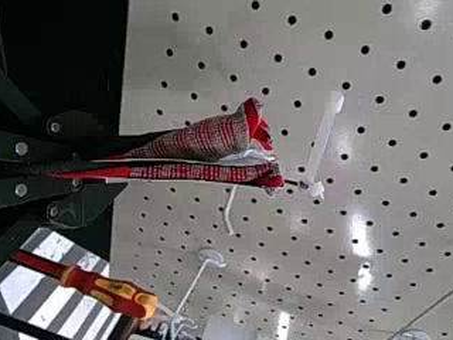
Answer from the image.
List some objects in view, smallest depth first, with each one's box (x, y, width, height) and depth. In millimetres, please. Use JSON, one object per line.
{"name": "red yellow screwdriver", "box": [11, 251, 150, 68], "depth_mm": 310}
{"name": "white pegboard hook", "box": [160, 248, 66, 92], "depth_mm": 387}

